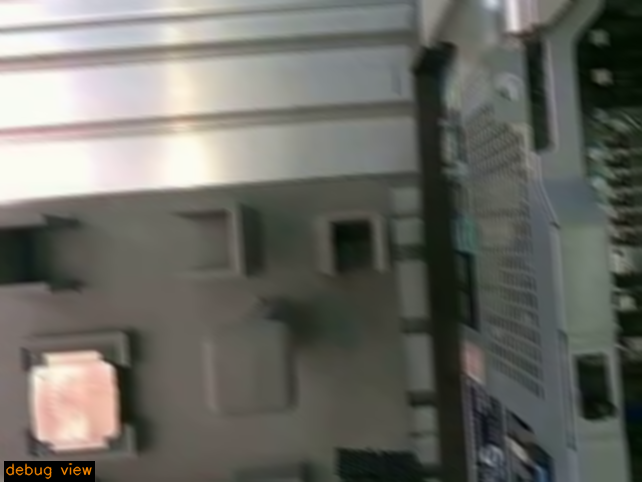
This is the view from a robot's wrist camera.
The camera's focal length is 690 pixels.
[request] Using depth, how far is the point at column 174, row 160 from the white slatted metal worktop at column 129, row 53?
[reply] Estimated: 6.5 cm.
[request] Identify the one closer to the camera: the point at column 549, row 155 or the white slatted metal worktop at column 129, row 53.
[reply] Going with the point at column 549, row 155.
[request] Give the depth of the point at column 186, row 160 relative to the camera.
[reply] 37.4 cm.
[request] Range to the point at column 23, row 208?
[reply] 37.2 cm.
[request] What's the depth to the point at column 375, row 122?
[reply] It's 37.4 cm away.
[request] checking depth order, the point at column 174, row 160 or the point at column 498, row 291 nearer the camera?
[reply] The point at column 498, row 291 is closest.
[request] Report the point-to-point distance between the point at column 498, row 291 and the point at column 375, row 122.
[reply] Roughly 13.4 cm in a straight line.
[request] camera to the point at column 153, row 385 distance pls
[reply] I'd say 36.7 cm.
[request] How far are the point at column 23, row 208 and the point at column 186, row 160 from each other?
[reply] Somewhere around 9.1 cm.
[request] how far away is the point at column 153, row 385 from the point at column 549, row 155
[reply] Roughly 24.2 cm in a straight line.
